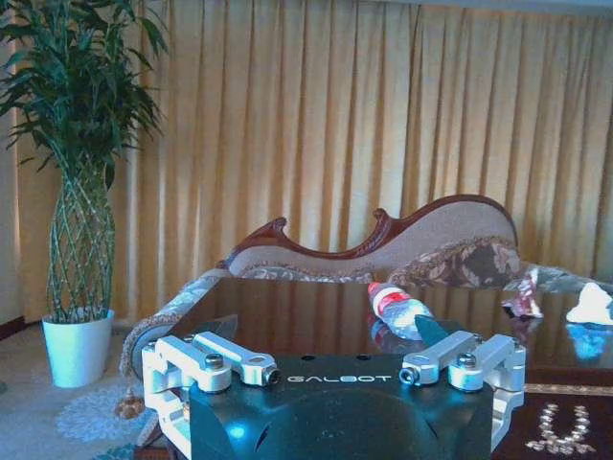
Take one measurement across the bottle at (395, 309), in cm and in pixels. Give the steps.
True size ≈ 6.5 cm
Edges: (386, 323), (407, 293)
Size in the image = √((407 - 386)² + (323 - 293)²) = 37 px
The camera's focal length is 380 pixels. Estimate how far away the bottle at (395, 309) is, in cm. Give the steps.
Distance from the camera = focal length × true size / size in the image = 380 × 6.5 / 37 = 66.8 cm
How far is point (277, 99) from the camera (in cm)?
256.1
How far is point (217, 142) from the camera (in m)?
2.567
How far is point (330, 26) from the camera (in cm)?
253.5
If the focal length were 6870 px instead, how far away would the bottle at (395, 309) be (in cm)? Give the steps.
Distance from the camera = focal length × true size / size in the image = 6870 × 6.5 / 37 = 1206.9 cm
